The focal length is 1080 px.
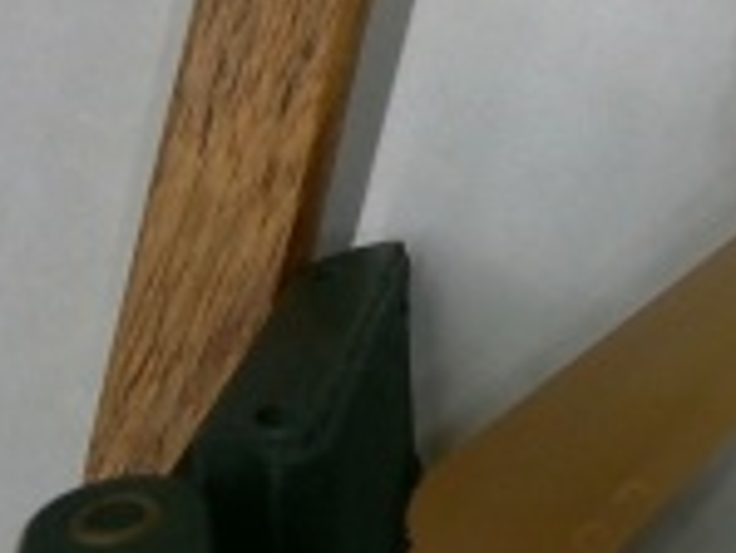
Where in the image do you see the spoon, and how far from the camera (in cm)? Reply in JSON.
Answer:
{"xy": [698, 377], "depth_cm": 9.8}

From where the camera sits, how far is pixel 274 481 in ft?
0.22

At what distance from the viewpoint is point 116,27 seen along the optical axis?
10.9 cm

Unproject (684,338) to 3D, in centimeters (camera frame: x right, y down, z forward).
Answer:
(3.0, 0.6, 9.9)

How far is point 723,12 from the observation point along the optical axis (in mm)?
97

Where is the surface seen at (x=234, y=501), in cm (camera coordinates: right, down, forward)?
(-0.8, 1.4, 6.9)

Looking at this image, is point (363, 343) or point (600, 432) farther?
point (600, 432)

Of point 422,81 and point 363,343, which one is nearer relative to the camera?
point 363,343

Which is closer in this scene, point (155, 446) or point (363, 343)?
point (363, 343)

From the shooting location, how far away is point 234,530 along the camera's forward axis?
0.07m

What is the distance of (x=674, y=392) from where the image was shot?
0.323 feet

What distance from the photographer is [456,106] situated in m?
0.10

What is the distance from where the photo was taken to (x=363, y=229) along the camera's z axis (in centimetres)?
10.6

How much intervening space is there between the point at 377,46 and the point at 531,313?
0.097 ft

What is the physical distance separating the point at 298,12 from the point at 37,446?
5.2cm

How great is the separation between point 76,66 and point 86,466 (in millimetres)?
38

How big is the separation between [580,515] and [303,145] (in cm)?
4.3

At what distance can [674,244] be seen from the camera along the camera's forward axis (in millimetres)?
101
